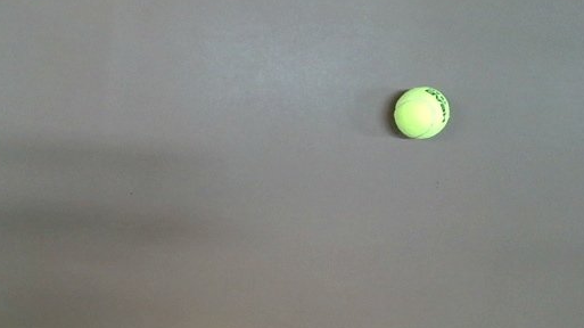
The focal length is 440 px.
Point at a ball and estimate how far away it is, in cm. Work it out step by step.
Pixel: (422, 107)
Edge pixels: (421, 87), (421, 138)
Span in the image = 138 − 87 = 51 px
True span ≈ 6.5 cm
Depth = focal length × true span / span in the image = 440 × 6.5 / 51 = 56.1 cm
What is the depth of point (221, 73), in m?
0.584
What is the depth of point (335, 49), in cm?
58.5
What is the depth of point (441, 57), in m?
0.594
